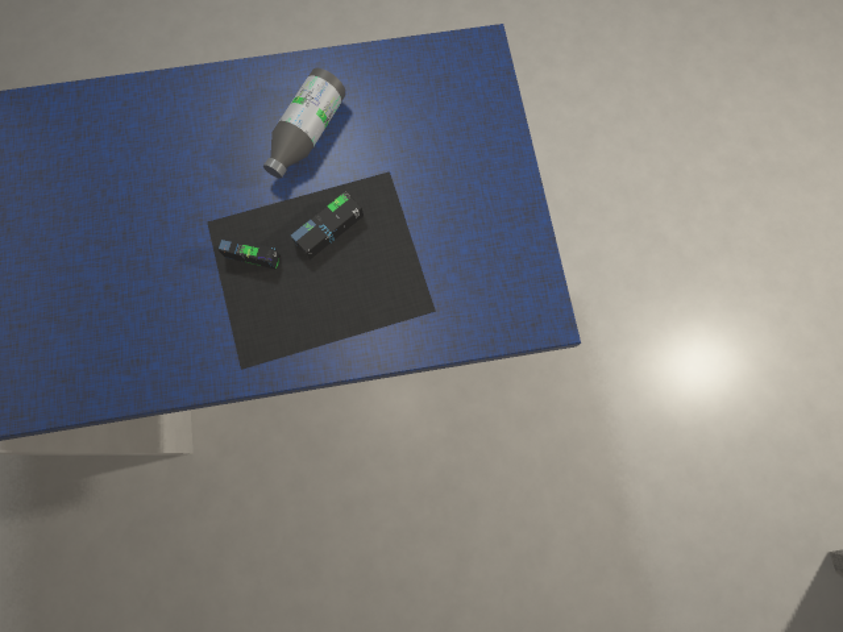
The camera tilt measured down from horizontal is 76 degrees.
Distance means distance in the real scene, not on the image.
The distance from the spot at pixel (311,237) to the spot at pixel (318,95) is 8 in.
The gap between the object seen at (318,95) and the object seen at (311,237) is 3 in.
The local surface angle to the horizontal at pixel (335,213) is 0 degrees.
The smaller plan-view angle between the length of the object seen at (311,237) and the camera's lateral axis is 42 degrees.
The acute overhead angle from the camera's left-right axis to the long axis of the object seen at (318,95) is 63 degrees.
